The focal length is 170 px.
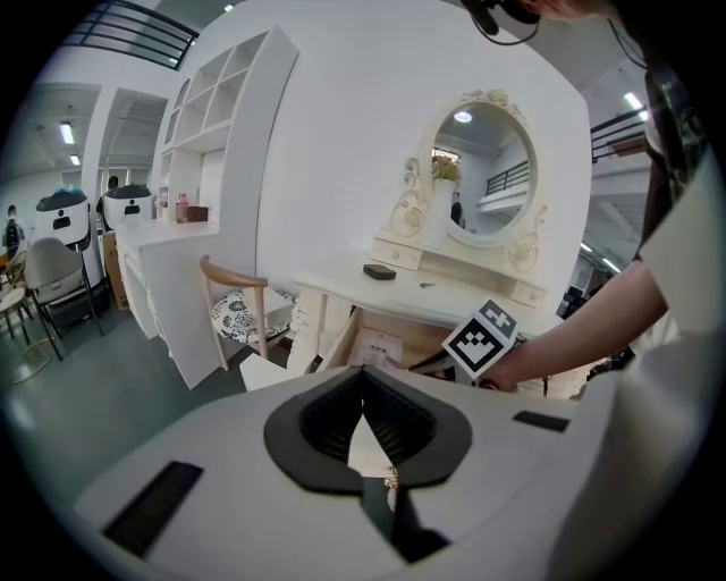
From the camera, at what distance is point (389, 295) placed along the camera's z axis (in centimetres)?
33.9

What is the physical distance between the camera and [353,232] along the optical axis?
72.2 centimetres

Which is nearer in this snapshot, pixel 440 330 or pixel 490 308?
pixel 490 308

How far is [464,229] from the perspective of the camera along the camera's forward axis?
0.59m

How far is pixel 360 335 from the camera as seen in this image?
38.7 cm

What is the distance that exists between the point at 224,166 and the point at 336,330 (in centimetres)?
82.4

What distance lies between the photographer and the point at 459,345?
0.637 ft

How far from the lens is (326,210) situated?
0.72 m

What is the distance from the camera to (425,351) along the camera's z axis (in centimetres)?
40.3

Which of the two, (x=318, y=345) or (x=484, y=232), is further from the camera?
(x=484, y=232)

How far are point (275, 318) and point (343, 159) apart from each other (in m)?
0.73

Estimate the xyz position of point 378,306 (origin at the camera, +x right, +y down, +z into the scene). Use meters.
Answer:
(0.032, 0.037, 0.321)

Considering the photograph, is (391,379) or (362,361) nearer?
(391,379)

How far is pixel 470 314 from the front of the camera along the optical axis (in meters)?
0.19

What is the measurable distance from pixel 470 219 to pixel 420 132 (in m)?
0.40

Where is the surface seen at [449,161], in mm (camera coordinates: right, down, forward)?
(282, -403, 439)

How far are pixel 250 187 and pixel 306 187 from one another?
0.31 m

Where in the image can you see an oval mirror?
[487,171]
